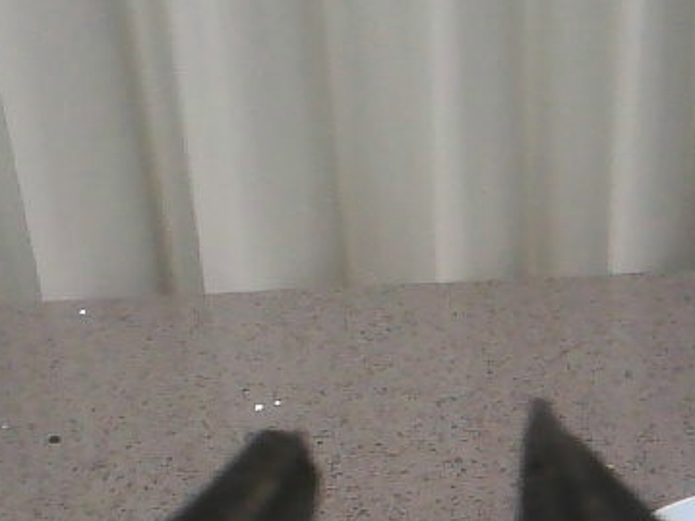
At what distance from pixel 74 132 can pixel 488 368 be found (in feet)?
1.17

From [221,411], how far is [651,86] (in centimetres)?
37.3

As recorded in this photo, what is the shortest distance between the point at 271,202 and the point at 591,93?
0.25m

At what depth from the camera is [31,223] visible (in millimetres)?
732

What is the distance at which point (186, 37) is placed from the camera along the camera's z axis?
0.69 meters

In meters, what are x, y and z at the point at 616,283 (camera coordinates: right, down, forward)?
(0.202, 0.017, 0.700)

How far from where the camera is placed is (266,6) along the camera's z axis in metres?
0.68

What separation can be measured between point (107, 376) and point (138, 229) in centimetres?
15.8

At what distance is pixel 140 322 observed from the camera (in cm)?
71.5

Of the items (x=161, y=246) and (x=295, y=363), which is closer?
(x=295, y=363)

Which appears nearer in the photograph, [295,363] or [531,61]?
[295,363]

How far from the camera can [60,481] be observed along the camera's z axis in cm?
51.9

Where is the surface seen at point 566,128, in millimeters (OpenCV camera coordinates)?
(162, -98, 697)

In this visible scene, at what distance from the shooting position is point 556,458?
108mm

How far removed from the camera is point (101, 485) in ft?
1.68

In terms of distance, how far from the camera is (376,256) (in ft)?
2.45

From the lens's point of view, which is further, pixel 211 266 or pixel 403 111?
pixel 211 266

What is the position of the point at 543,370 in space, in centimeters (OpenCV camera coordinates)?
(12.1, 6.8, 57.9)

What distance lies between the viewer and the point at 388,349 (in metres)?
0.63

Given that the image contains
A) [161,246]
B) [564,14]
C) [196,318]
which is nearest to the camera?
[564,14]

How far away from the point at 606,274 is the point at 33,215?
0.43 m

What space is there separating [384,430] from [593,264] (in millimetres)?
277

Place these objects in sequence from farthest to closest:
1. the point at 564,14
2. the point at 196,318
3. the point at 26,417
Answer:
the point at 196,318, the point at 564,14, the point at 26,417
